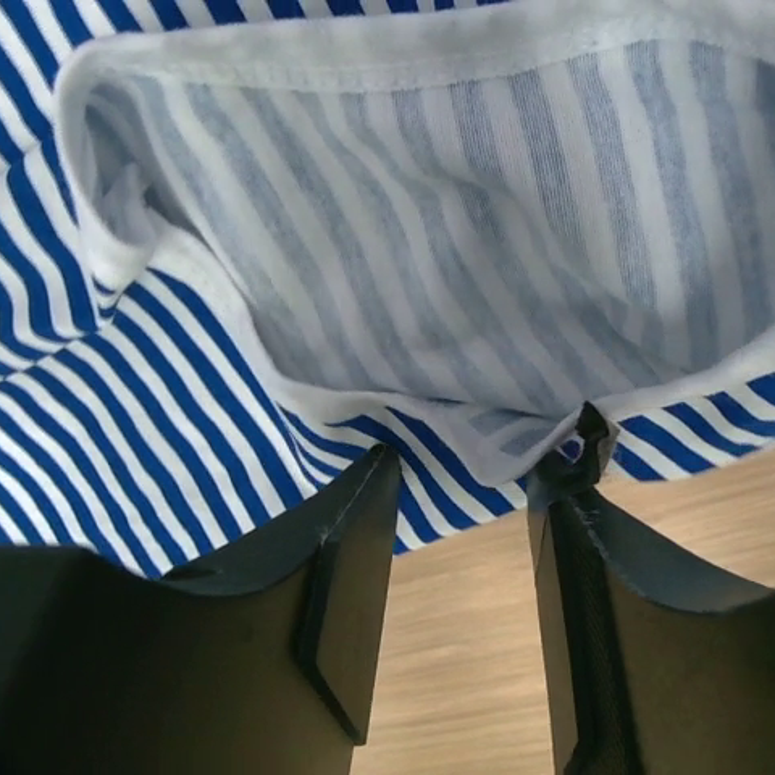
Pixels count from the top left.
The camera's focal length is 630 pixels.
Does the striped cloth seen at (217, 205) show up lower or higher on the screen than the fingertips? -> In the image, the striped cloth seen at (217, 205) appears higher than the fingertips.
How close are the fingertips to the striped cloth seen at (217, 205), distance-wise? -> Looks like 7.6 cm.
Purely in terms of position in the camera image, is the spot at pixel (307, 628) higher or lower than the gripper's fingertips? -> The spot at pixel (307, 628) is lower in the camera image.
